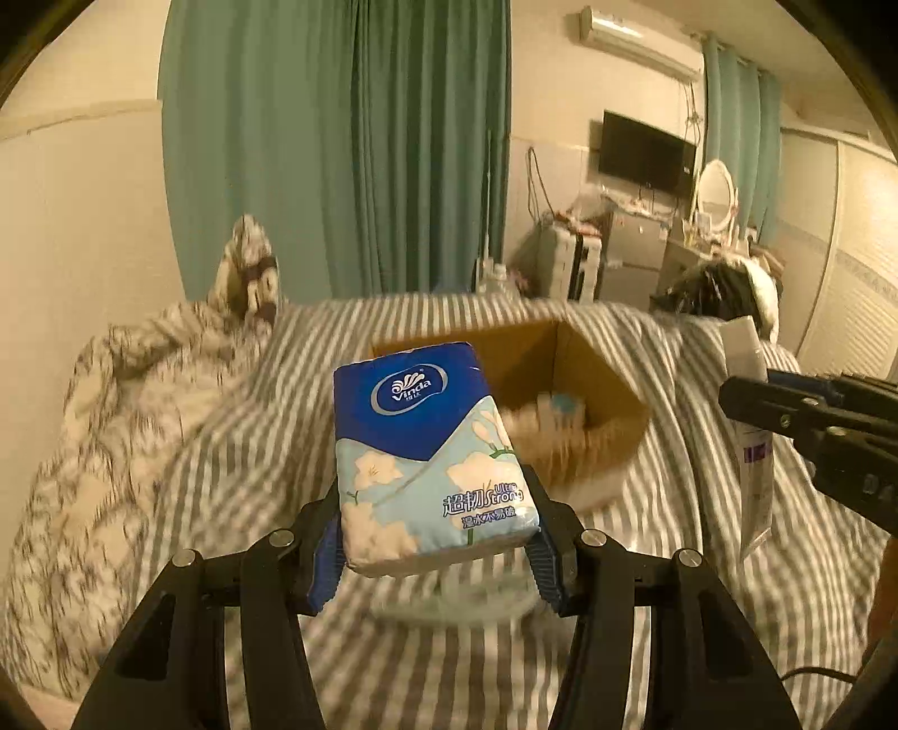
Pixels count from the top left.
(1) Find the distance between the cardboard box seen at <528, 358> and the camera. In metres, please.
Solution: around 0.392 metres
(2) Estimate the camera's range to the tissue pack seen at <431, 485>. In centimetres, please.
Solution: around 9.0 centimetres
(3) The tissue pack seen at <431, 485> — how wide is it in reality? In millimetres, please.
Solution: around 51 millimetres
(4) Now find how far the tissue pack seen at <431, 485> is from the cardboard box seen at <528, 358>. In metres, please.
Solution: around 0.325 metres
